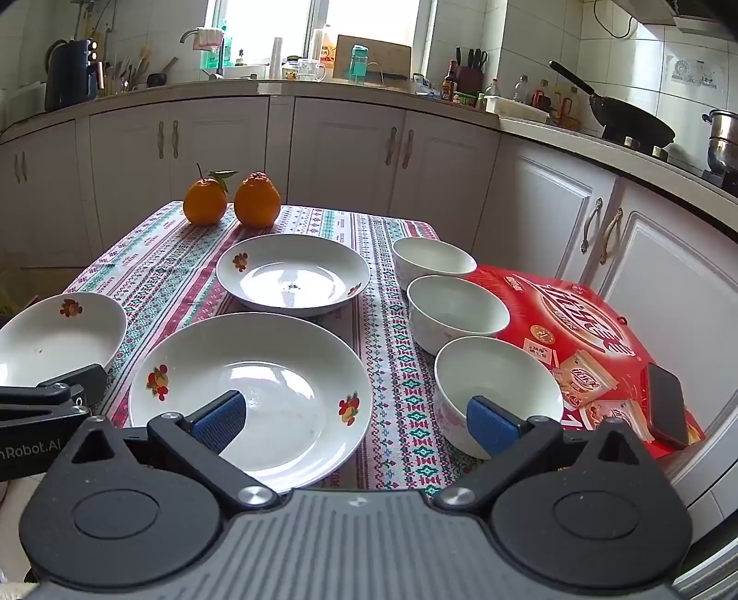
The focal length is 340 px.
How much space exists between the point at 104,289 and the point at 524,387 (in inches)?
19.27

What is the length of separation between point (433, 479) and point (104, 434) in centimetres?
21.8

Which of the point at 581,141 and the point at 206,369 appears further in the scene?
the point at 581,141

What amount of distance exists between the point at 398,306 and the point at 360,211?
91.2cm

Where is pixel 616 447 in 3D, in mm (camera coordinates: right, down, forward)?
(68, 34, 66)

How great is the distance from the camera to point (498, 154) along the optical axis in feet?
3.683

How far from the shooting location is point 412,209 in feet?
4.104

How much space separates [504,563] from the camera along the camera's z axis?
0.038 metres

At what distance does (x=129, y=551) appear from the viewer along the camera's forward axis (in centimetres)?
3.5

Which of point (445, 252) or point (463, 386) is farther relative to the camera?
point (445, 252)

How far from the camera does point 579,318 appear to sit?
0.481 metres

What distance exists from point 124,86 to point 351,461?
167.8 centimetres

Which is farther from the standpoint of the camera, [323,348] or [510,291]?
[510,291]

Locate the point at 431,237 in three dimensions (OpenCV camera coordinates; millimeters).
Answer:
(140, -151, 631)

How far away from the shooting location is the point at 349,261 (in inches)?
17.38

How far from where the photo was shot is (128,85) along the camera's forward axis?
1.007 metres

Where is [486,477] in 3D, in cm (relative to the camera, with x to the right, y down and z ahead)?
(2.6, 3.3, 6.1)

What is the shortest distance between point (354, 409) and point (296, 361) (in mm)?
77

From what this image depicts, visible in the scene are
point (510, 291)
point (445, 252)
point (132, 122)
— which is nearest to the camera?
point (445, 252)

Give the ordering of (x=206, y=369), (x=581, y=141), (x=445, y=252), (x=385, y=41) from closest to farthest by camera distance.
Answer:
1. (x=206, y=369)
2. (x=445, y=252)
3. (x=581, y=141)
4. (x=385, y=41)

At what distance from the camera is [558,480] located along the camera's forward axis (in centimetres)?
5.4

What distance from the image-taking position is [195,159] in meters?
1.049

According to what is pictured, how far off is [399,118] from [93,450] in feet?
4.050
